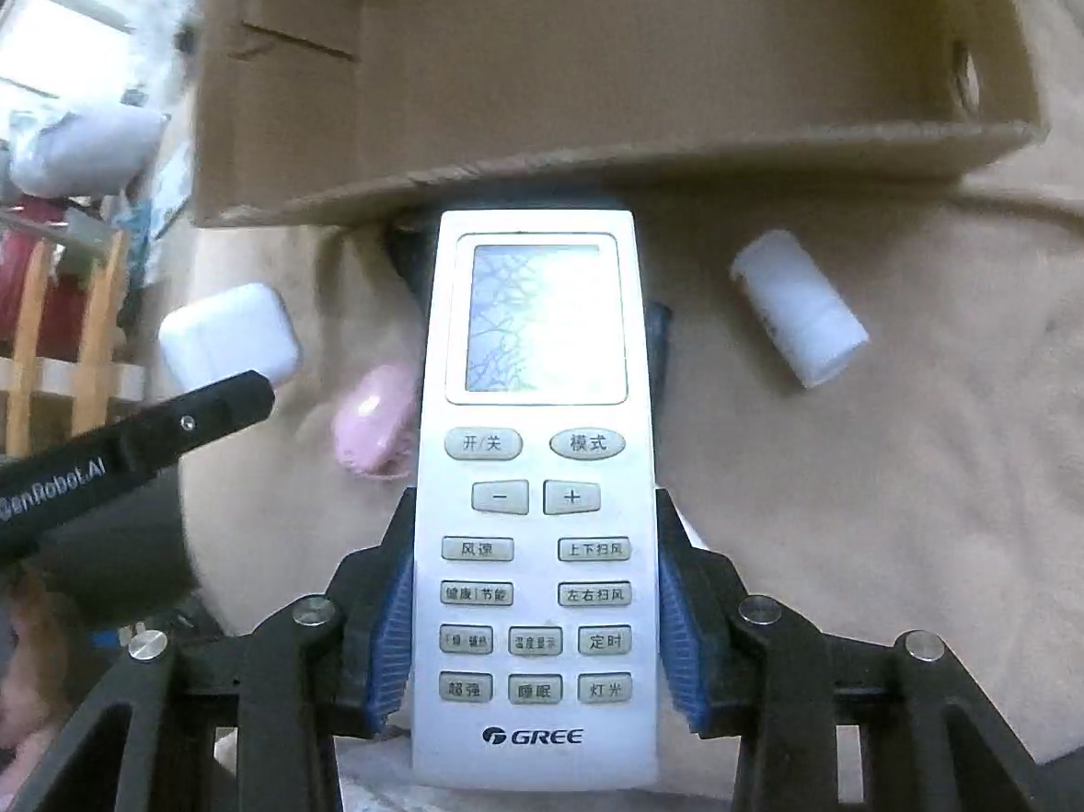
Which sideways nudge to the small white charger-like block @ (227, 337) is the risky one with the white cylindrical bottle @ (798, 308) nearby, left or right from the camera's view? right
Which arrow key, left or right, moves a cursor on this image from the small white charger-like block @ (227, 337) toward the white Gree air-conditioner remote? right
Starting your eye at the white Gree air-conditioner remote in the image and moving it to the white cylindrical bottle @ (798, 308), does your gaze move left or right? right
At the same distance, could all of the white Gree air-conditioner remote be captured in a frame sized to just contain the white cylindrical bottle @ (798, 308)? no
If a lidar swept both from the same distance, which of the white cylindrical bottle @ (798, 308) or the white Gree air-conditioner remote would it hit with more beams? the white Gree air-conditioner remote
